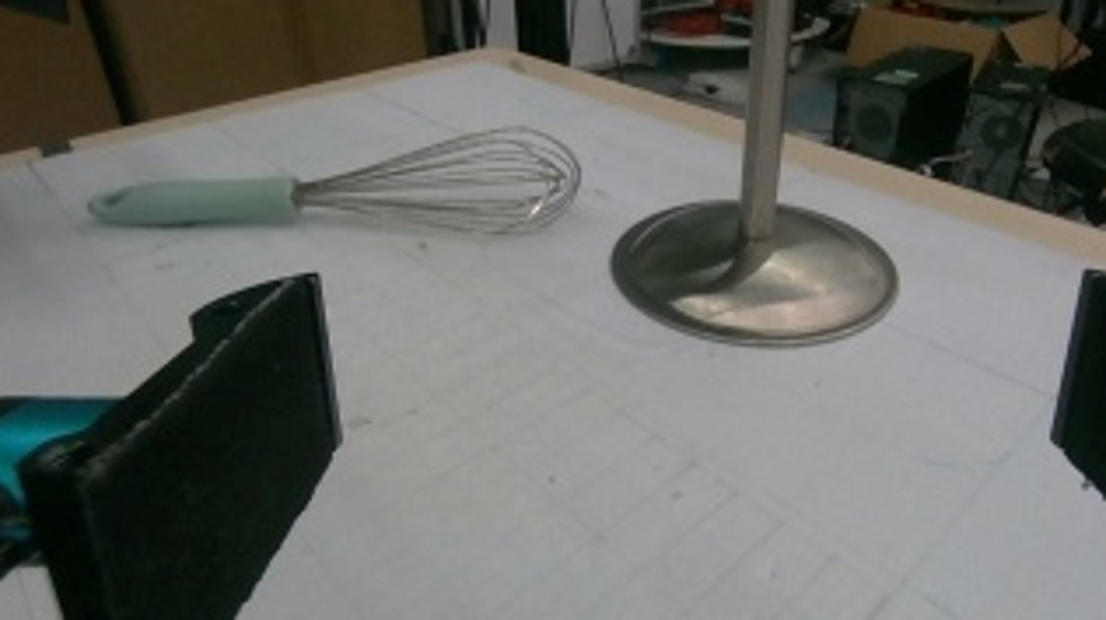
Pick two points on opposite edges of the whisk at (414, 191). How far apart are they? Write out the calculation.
True size ≈ 27.4 cm
Edges: (130, 227), (578, 171)
Size in the image = √((578 − 130)² + (227 − 171)²) = 451 px
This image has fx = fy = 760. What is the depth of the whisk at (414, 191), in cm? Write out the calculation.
Depth = focal length × true size / size in the image = 760 × 27.4 / 451 = 46.2 cm
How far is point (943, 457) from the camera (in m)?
0.28
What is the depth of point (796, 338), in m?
0.34
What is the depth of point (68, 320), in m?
0.36
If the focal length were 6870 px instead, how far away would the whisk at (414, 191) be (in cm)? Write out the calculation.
Depth = focal length × true size / size in the image = 6870 × 27.4 / 451 = 417.4 cm
